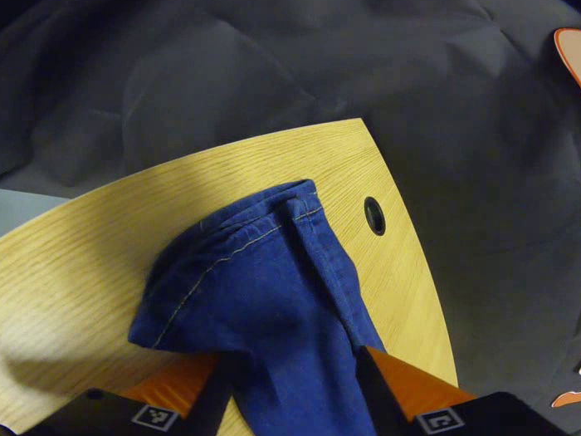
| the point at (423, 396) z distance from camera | 6.9cm |
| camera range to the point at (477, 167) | 34.4cm |
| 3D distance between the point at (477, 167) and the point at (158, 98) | 50.6cm |
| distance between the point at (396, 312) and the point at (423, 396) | 27.2cm |
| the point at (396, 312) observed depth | 31.5cm |
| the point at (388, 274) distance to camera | 32.6cm |
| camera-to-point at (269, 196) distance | 20.0cm |
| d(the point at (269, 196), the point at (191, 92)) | 26.3cm |
